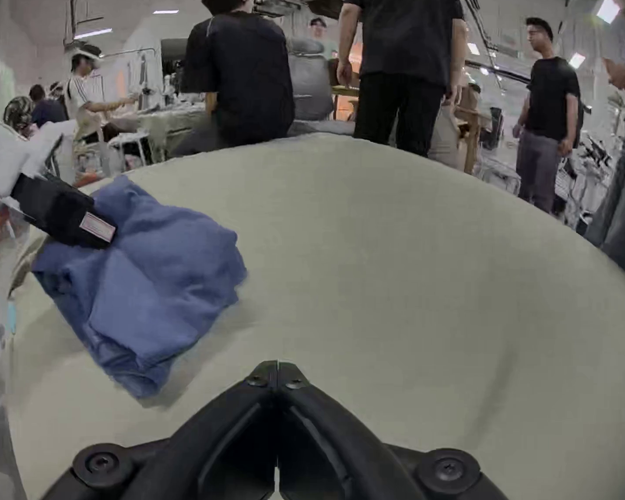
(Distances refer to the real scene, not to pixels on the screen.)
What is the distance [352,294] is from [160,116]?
5.103 feet

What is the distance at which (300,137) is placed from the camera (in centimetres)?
97.8

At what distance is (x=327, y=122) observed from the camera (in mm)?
1688

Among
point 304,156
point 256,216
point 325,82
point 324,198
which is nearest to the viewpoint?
point 256,216

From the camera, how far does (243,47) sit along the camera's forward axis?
2.269 feet

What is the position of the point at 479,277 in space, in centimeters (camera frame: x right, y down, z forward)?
(22.6, 3.6, 29.0)

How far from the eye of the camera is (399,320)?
0.225m

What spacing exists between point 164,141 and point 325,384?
159.2 cm

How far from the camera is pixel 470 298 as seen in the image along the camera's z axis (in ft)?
0.839

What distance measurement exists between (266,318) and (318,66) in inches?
82.23

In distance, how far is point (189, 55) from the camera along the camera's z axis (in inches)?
25.84

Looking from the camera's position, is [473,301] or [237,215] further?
[237,215]

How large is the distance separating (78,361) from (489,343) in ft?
1.287

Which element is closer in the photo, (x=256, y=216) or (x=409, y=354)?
(x=409, y=354)

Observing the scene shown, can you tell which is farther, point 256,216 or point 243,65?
point 243,65

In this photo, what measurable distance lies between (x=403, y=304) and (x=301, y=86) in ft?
6.244

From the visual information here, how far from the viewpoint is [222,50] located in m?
0.669

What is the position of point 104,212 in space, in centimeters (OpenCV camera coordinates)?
(-20.3, -3.9, 18.6)

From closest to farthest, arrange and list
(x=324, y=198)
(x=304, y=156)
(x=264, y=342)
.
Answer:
(x=264, y=342) → (x=324, y=198) → (x=304, y=156)

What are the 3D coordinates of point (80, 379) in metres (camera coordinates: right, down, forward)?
(-0.190, 0.110, 0.125)

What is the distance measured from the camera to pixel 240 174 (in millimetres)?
534

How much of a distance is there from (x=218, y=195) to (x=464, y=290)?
16.37 inches

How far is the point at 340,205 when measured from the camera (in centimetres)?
41.9
